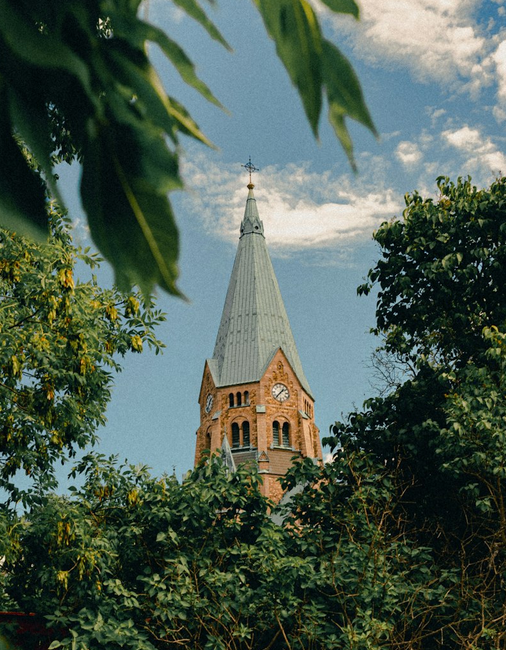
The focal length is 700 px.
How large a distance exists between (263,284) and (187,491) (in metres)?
46.5

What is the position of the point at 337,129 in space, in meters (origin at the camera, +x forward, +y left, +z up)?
(0.90, -0.11, 0.25)

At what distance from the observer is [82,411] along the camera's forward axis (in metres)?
8.57

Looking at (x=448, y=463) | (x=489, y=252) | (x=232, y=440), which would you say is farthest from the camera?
(x=232, y=440)

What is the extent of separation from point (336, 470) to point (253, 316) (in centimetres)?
4449

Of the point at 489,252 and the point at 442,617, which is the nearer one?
the point at 442,617

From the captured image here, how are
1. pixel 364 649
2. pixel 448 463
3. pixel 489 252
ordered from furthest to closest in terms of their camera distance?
pixel 489 252
pixel 448 463
pixel 364 649

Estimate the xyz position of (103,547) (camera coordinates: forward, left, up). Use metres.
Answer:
(8.40, 1.80, -2.68)

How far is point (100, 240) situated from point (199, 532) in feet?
29.4

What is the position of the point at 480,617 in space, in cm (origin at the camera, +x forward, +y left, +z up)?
(803, -267, -343)

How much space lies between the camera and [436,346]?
415 inches

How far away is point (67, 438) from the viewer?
8.69 meters

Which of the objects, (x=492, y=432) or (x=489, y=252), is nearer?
(x=492, y=432)

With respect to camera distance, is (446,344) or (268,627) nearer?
(268,627)

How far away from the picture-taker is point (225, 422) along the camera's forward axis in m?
50.2

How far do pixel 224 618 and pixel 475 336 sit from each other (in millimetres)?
5251

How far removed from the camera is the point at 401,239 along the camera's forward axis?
1055cm

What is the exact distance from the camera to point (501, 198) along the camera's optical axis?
997cm

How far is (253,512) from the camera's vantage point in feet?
31.8

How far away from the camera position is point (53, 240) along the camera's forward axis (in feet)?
25.5

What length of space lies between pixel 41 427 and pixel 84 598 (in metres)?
2.16

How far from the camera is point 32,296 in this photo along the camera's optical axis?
26.2 feet

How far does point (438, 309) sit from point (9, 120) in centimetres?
995
